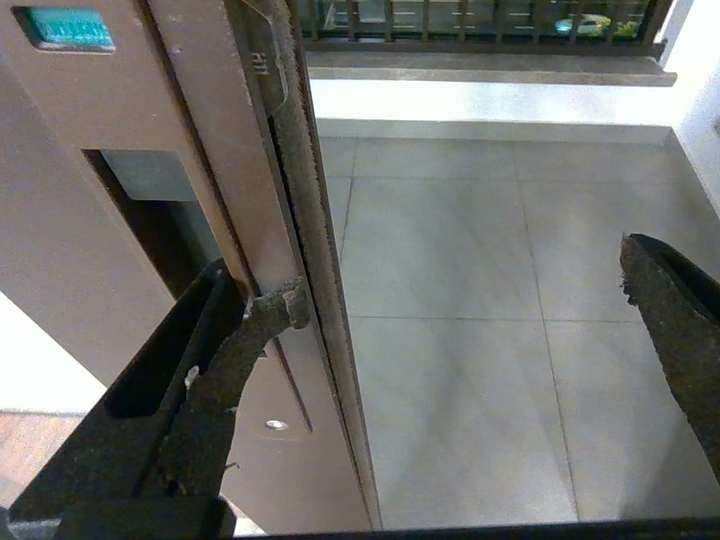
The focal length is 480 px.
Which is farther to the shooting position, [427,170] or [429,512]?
[427,170]

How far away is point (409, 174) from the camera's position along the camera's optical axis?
135.1 centimetres

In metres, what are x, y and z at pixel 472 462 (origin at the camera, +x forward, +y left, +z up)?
(0.921, -0.221, -0.373)

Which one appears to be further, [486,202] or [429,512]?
[486,202]

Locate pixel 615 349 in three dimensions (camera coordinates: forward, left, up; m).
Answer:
(1.014, -0.564, -0.176)

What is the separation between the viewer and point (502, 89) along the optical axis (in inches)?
52.11

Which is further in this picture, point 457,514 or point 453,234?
point 453,234

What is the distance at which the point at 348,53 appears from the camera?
136.7 centimetres

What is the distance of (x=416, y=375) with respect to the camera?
1.03m

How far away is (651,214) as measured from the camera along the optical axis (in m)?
1.20

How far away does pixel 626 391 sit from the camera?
96.3 centimetres

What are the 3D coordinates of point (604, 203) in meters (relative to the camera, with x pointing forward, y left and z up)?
(1.235, -0.654, 0.178)

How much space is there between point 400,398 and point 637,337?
1.798 feet

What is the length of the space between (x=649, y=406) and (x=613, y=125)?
839 mm

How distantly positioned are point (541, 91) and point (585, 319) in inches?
26.04

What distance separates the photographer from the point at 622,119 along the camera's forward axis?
4.404 feet

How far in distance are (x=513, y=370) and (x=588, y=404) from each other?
16.5 centimetres

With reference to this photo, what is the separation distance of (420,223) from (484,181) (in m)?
0.23

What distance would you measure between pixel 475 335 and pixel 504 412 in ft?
0.59

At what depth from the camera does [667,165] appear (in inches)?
50.63

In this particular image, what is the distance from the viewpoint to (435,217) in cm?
126.0
